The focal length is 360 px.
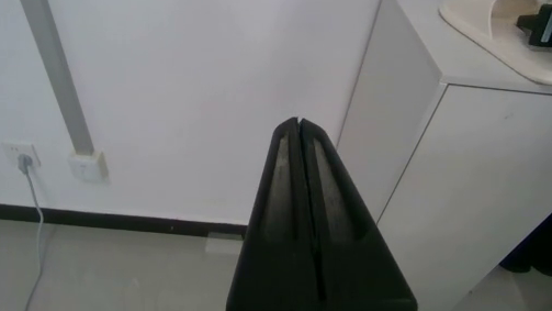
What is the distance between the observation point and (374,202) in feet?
1.611

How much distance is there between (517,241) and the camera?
532 mm

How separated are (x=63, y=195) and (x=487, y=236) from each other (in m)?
0.910

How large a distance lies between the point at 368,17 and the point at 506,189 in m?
0.316

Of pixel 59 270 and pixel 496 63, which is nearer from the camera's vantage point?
pixel 496 63

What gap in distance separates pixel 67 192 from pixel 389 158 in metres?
0.788

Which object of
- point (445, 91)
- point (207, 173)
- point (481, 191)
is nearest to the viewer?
point (445, 91)

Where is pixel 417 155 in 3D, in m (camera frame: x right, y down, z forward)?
(0.155, 0.000, 0.395)

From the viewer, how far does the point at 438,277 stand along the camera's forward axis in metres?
0.610

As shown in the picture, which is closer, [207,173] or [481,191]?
[481,191]

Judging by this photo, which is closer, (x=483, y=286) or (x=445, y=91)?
(x=445, y=91)

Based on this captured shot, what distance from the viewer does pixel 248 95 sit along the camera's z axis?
26.29 inches

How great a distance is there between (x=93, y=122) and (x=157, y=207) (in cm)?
28.0

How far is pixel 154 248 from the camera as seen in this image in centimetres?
94.8

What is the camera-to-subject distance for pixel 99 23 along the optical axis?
57.9cm

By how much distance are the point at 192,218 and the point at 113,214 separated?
205mm

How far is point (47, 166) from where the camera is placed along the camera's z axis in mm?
817

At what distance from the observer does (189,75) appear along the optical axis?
643 millimetres

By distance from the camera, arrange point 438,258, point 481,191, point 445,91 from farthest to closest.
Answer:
point 438,258 > point 481,191 > point 445,91

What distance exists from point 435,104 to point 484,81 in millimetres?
46

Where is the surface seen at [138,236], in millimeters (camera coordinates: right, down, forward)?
(-367, 217, 965)

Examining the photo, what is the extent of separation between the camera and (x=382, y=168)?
0.475m

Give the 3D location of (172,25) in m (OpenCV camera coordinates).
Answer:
(-0.168, -0.212, 0.579)
